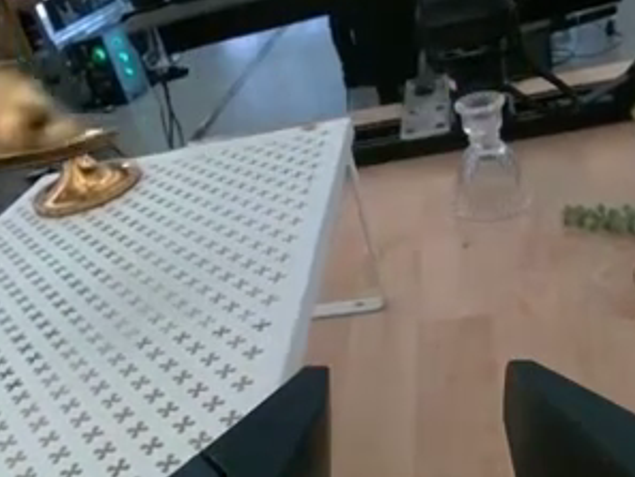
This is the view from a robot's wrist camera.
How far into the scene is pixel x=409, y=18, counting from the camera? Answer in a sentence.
From the lens, pixel x=409, y=18 is about 101.7 centimeters away.
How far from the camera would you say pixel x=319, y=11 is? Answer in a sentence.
Along the camera's viewing axis, pixel x=319, y=11 is 102.6 centimeters out.
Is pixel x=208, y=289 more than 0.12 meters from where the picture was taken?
Yep
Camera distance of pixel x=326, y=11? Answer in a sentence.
Pixel x=326, y=11 is at a depth of 102.5 centimeters.
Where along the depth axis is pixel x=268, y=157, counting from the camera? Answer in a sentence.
The distance between the lens and pixel x=268, y=157 is 40.5 centimeters.
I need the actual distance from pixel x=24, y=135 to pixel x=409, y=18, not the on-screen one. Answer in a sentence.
The distance separating pixel x=24, y=135 and pixel x=409, y=18 is roughly 81.0 centimeters.
